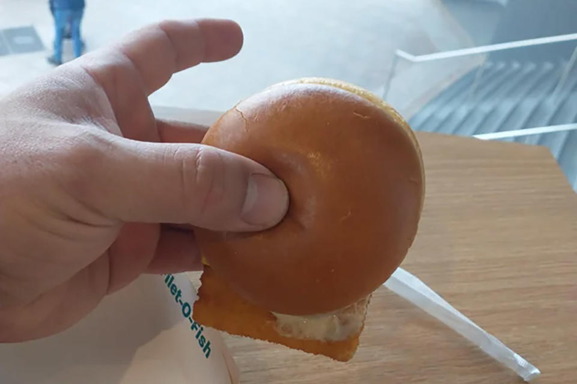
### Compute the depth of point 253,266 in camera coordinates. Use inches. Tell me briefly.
Its depth is about 13.7 in.

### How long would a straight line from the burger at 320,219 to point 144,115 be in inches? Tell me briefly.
They're about 5.3 in apart.

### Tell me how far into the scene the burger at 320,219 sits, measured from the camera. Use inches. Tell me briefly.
13.3 in, roughly.

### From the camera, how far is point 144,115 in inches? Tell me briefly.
Looks like 16.9 in.

